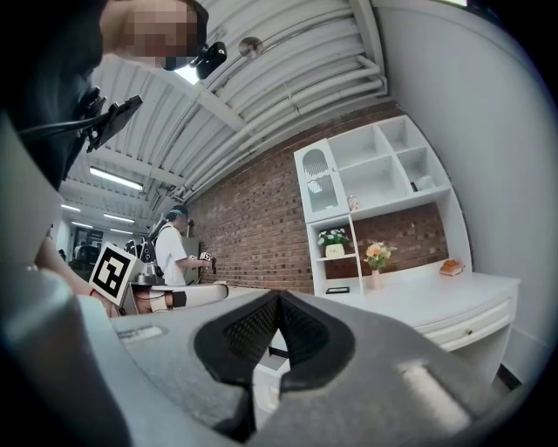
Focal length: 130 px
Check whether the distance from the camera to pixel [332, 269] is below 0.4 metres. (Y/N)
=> N
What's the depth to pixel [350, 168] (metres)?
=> 0.826 metres
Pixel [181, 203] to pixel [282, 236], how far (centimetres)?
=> 303.5 centimetres
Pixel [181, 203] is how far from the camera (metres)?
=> 2.887 metres
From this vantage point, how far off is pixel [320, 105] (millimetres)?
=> 1102 millimetres
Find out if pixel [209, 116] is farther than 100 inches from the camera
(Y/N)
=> N
